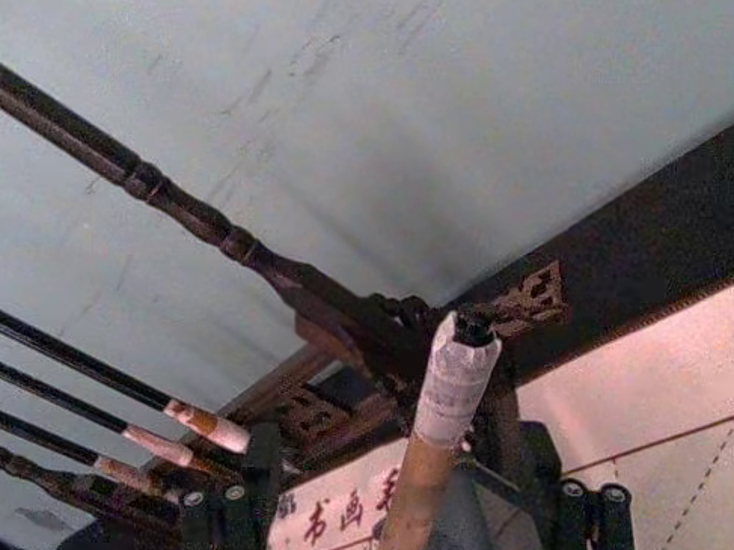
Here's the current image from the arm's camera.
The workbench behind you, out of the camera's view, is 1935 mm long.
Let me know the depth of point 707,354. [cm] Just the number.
23.0

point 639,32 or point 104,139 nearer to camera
point 104,139

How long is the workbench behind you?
1935 mm

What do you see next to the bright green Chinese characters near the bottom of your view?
The Chinese characters there are red, not green.

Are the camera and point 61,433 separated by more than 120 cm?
no

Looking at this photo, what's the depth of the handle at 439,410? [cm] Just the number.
14.1

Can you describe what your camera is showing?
A tan stick with a pale wrapped end rises between two black gripper fingers, in front of a dark carved wooden frame, some dark-handled brush-like rods and a pale sheet with Chinese characters, against a grey-blue surface.

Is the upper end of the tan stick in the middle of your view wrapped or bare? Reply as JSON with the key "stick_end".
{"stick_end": "wrapped"}

